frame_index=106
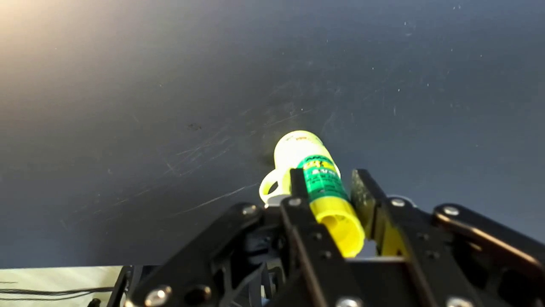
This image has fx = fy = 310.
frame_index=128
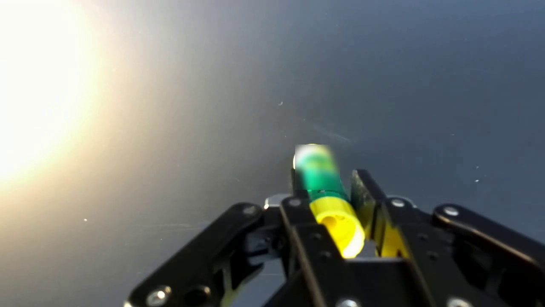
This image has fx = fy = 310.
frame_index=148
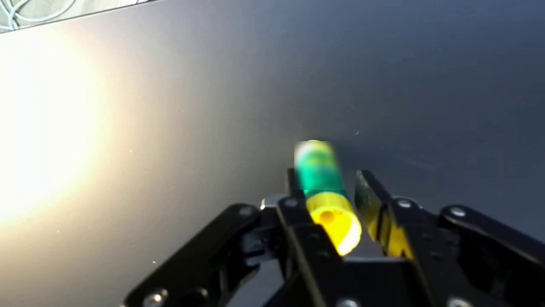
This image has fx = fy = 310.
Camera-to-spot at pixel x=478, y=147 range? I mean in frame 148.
Judging by eye, the spot at pixel x=478, y=147 is 10.0 inches from the camera.

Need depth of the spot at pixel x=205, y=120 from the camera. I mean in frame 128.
Along the camera's viewing axis, the spot at pixel x=205, y=120 is 11.0 inches out.

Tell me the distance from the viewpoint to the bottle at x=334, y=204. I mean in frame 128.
In camera coordinates, the bottle at x=334, y=204 has a depth of 5.8 inches.

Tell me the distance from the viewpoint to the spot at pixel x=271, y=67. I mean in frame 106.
Measured from the camera, the spot at pixel x=271, y=67 is 17.9 inches away.

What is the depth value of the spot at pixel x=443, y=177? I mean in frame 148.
Judging by eye, the spot at pixel x=443, y=177 is 10.3 inches from the camera.

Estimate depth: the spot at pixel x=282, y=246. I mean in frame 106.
Looking through the camera, the spot at pixel x=282, y=246 is about 4.8 inches away.

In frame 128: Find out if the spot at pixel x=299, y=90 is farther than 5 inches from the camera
yes

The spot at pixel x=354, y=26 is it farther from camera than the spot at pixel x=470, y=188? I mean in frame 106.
no

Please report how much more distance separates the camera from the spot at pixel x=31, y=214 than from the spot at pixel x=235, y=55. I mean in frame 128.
The spot at pixel x=31, y=214 sits deeper in the scene than the spot at pixel x=235, y=55, by 1.9 inches.

